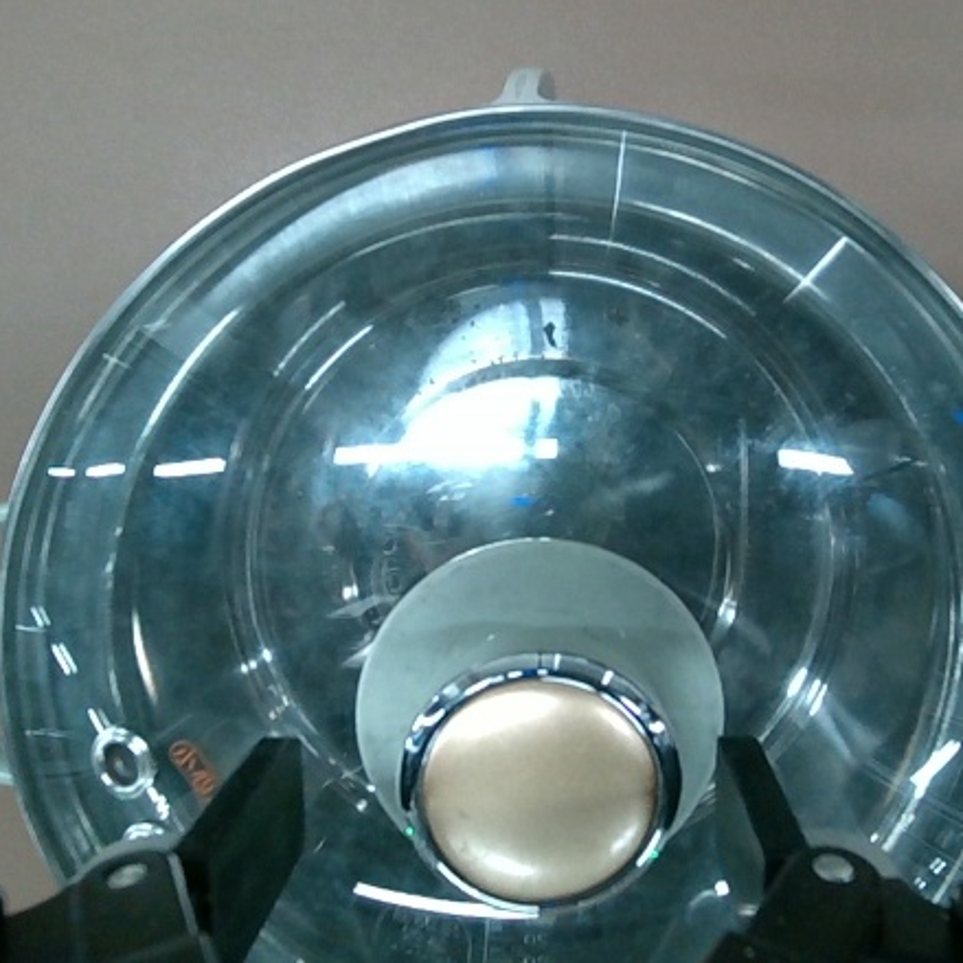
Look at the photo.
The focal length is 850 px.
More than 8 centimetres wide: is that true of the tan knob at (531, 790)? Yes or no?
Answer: no
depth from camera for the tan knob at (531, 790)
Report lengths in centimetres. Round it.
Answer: ~14 centimetres
